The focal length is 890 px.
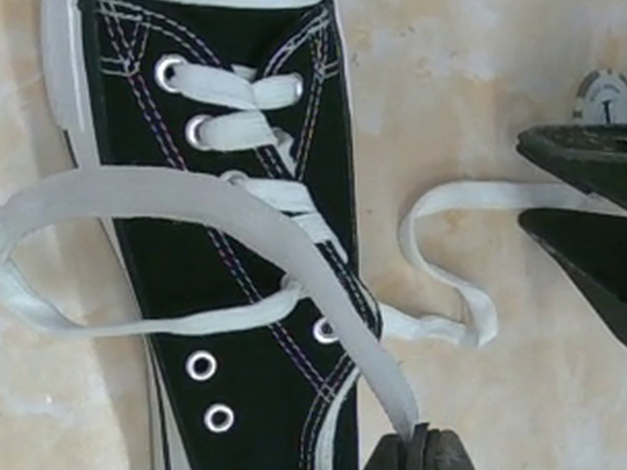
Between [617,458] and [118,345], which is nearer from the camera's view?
[118,345]

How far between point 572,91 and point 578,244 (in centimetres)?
7.6

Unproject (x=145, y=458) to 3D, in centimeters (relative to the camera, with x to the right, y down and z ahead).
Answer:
(-5.5, 7.4, 29.4)

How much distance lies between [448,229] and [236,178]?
0.126 meters

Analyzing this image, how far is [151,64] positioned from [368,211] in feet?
0.371

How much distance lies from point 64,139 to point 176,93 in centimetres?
4.5

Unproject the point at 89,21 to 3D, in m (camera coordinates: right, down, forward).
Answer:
(-0.057, -0.054, 0.246)

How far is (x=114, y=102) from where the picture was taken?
0.249 metres

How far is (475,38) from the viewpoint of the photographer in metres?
0.355

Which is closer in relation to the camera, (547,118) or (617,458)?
(547,118)

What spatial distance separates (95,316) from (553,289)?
0.205m

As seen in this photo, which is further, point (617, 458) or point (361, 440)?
point (617, 458)

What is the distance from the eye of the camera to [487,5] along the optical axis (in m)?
0.357

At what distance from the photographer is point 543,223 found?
0.365 meters

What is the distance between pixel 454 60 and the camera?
0.350 m

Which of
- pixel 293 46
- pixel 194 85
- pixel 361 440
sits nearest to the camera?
pixel 194 85

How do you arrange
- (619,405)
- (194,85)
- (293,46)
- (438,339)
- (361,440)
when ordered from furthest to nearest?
(619,405) > (438,339) > (361,440) > (293,46) > (194,85)

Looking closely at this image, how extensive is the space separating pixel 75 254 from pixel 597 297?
0.634 feet

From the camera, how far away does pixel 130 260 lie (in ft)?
0.846

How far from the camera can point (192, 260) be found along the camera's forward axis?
259 mm

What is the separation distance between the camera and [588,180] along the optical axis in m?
0.316

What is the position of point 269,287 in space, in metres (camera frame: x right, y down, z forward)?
(-0.012, 0.016, 0.264)

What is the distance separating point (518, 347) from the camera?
0.382 meters
